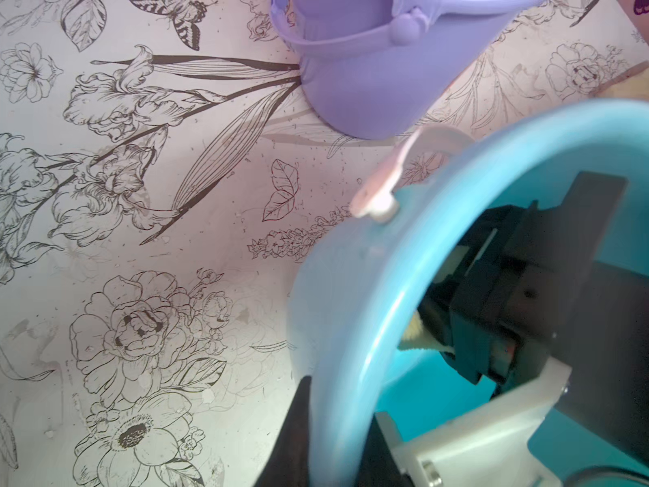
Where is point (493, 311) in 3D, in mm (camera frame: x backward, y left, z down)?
(-84, -53, 20)

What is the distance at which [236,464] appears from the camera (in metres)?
0.248

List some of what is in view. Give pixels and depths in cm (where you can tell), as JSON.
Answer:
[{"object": "lavender bucket", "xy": [368, 84], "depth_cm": 22.2}, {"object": "pale-yellow cloth", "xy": [416, 333]}, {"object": "sky-blue bucket", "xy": [377, 273], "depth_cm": 6.1}]

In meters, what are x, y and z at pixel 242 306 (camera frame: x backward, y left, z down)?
(-0.269, 0.080, 0.057)

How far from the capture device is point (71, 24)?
0.299 meters

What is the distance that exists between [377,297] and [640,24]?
687 mm

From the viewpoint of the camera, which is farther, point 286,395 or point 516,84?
point 516,84

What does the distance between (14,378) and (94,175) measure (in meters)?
0.179

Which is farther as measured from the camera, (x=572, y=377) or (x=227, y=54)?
(x=227, y=54)

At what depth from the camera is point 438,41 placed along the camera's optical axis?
17.0 cm

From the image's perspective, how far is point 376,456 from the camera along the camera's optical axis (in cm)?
6.3

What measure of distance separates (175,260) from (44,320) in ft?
0.387

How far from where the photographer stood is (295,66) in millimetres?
318

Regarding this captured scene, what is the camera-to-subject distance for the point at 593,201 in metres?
0.085

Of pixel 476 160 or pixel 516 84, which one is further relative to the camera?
pixel 516 84

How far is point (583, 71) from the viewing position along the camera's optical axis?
1.195 ft

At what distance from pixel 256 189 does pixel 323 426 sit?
0.834 ft

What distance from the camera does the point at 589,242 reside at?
0.079m
